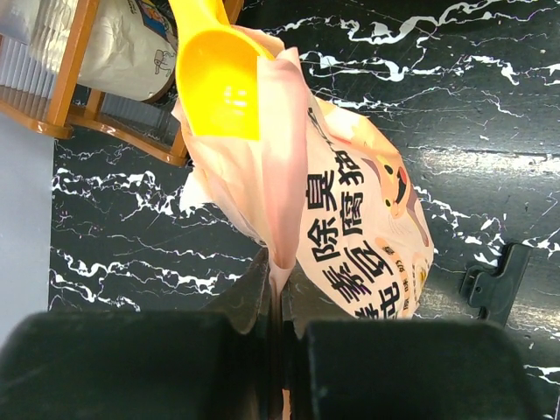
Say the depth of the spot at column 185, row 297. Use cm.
46.7 centimetres
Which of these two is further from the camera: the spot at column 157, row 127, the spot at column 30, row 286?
The spot at column 30, row 286
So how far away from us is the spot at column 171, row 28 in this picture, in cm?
41.4 centimetres
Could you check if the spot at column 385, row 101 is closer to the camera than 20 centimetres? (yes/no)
No
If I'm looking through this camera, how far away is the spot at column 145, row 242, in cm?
48.8 centimetres
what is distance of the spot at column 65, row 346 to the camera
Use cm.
3.2 centimetres
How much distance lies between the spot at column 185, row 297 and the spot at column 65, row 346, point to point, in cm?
46.1 centimetres
